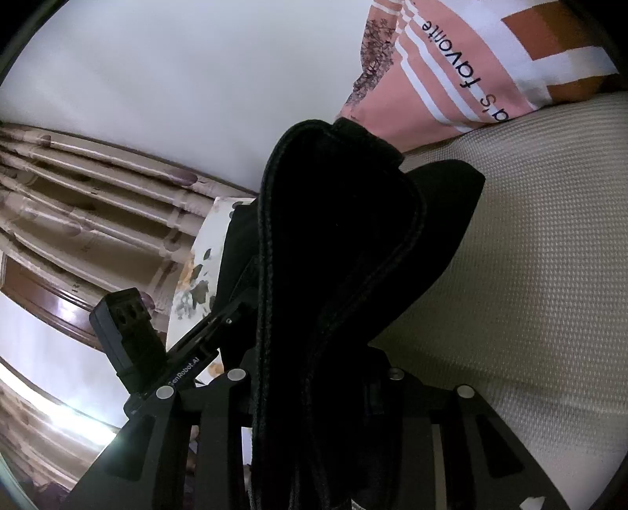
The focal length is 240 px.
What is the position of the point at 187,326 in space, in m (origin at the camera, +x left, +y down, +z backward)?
(0.404, 0.187, -0.699)

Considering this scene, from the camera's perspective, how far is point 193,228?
3.240 ft

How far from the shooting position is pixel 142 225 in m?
0.923

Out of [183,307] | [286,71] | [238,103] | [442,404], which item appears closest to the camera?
[442,404]

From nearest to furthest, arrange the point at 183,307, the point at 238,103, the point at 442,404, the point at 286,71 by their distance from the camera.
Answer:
the point at 442,404
the point at 286,71
the point at 238,103
the point at 183,307

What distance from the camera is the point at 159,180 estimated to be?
917 millimetres

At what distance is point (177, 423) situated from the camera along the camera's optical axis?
0.061 m

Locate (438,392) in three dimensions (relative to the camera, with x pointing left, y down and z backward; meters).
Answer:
(-0.048, 0.047, -0.076)

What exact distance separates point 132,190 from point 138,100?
0.509m

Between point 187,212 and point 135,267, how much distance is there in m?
0.363

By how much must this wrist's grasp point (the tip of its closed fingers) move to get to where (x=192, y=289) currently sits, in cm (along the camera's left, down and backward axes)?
(41.2, 3.4, -62.9)

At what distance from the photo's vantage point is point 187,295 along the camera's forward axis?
2.489 feet

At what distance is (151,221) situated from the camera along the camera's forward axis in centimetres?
94.4

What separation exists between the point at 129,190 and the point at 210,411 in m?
1.219

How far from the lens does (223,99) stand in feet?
1.691

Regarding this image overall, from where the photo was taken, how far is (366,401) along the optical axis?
7.7 centimetres

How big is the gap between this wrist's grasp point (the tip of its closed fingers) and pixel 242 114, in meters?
0.688

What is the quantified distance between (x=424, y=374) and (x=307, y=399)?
94 mm

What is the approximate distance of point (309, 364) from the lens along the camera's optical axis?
84 millimetres

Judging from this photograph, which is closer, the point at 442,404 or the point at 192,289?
the point at 442,404

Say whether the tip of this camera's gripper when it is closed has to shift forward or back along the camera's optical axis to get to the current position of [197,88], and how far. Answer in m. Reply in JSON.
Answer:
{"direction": "forward", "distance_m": 0.336}

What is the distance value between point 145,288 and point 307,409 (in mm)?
1132

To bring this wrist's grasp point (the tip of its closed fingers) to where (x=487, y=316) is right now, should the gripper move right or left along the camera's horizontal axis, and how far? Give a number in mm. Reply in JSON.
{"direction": "right", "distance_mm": 99}

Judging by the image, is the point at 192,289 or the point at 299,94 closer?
the point at 299,94

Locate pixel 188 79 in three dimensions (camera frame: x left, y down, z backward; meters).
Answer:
(0.325, -0.499, -0.429)

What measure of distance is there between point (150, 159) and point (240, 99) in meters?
0.612

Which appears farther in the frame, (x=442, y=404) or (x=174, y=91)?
(x=174, y=91)
